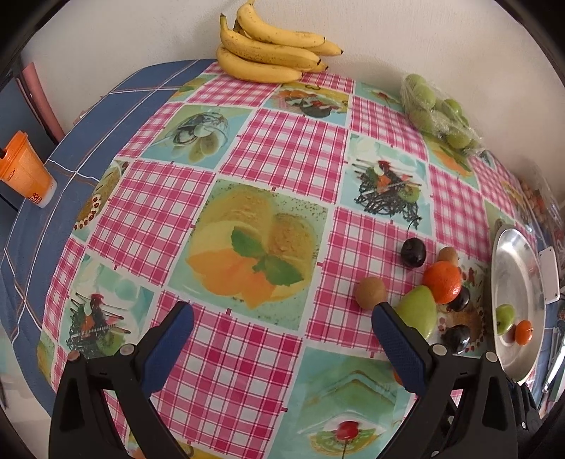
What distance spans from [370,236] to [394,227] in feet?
0.107

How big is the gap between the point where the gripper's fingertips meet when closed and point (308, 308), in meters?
0.046

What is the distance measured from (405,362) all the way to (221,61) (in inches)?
17.82

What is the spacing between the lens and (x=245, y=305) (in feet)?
0.540

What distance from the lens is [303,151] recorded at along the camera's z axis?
229mm

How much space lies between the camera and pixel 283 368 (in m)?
0.147

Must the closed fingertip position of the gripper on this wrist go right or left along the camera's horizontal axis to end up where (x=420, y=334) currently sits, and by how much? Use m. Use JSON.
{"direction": "right", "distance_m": 0.060}

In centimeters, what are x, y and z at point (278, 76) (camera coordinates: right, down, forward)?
(-0.5, -26.9, 27.6)

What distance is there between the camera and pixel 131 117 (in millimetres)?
259

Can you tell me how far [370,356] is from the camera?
0.500 ft

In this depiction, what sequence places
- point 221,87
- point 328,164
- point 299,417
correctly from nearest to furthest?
point 299,417, point 328,164, point 221,87

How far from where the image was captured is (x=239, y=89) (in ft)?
0.930

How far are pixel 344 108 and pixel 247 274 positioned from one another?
0.276 m

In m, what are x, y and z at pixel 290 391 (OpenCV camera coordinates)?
(0.007, 0.115, 0.139)

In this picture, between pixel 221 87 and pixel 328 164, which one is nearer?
pixel 328 164

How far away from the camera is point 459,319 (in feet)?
0.541

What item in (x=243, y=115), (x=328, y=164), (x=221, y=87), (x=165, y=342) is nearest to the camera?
(x=165, y=342)

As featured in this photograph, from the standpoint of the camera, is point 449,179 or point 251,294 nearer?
point 251,294

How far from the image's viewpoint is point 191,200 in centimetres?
19.8

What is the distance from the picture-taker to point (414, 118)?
10.31 inches

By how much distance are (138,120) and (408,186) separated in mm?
407

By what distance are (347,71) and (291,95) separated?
0.166 m

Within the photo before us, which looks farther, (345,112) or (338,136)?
(345,112)

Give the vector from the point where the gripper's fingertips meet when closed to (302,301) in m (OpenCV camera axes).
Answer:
(0.017, 0.012, 0.038)

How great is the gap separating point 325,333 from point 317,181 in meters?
0.145

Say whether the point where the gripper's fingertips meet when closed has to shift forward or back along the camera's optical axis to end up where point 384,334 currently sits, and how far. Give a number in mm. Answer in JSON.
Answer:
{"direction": "back", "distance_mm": 37}

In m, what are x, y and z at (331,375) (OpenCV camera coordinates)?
(0.039, 0.105, 0.145)
